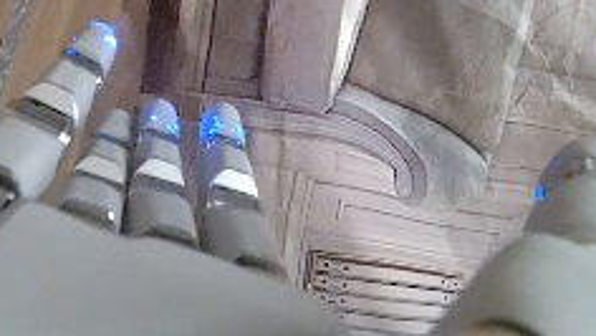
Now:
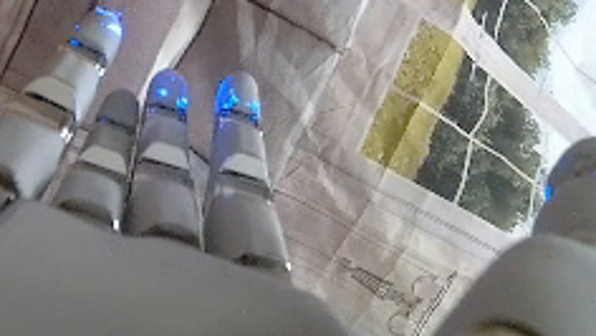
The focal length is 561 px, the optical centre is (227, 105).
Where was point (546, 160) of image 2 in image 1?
out of view
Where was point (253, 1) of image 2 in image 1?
out of view
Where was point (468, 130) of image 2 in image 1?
out of view
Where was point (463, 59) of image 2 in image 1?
out of view
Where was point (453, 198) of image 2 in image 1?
out of view
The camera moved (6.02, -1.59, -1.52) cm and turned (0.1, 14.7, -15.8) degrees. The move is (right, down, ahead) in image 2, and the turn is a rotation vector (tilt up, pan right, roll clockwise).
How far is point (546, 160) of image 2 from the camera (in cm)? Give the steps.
Same point in image 1: out of view, so can't triangulate
Depth ≈ 70.6 cm
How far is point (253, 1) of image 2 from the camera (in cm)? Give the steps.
Same point in image 1: out of view, so can't triangulate
Depth ≈ 59.9 cm
